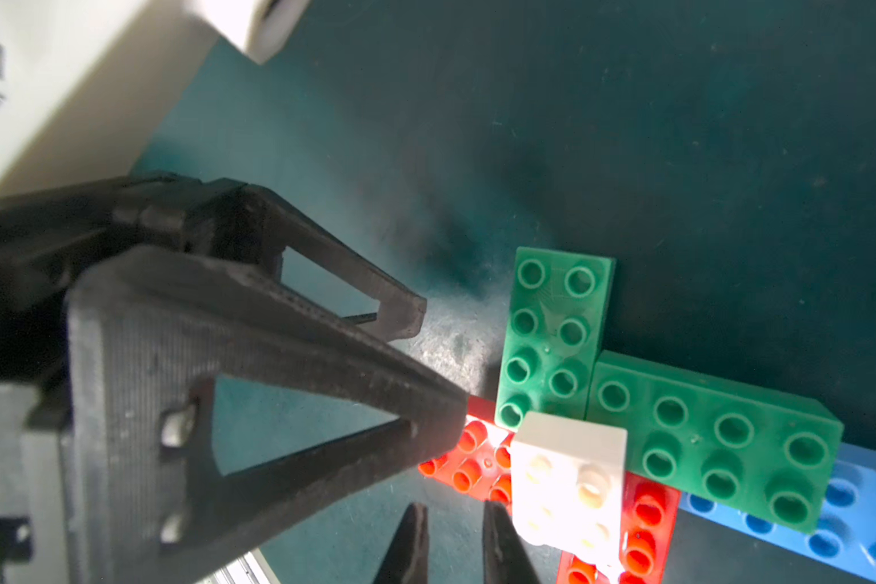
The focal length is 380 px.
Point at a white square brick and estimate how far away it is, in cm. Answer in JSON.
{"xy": [567, 454], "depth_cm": 11.7}
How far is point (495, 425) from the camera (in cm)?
15.3
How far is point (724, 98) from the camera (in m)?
0.14
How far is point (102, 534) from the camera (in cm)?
6.6
